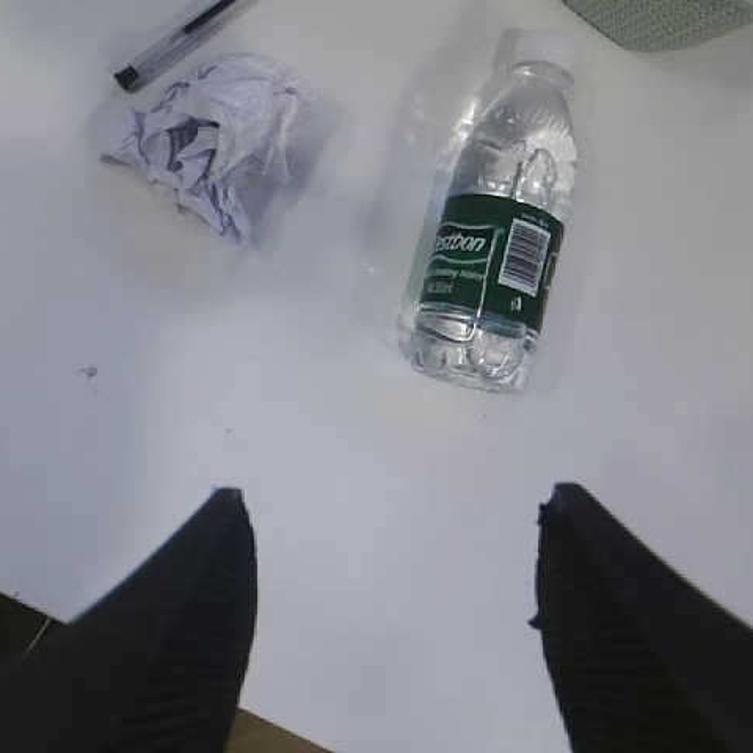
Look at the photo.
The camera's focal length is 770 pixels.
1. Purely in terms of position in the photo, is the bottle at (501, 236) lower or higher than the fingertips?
Higher
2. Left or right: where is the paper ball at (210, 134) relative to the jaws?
Left
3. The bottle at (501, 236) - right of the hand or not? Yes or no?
Yes
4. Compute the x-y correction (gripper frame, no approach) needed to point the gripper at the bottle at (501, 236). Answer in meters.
Right by 0.053 m, down by 0.024 m
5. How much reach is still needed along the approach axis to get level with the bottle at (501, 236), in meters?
0.235 m
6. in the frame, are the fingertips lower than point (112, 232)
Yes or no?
Yes
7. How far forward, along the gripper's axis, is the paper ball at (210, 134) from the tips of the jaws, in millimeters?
230 mm
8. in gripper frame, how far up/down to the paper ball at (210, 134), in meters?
Up by 0.021 m
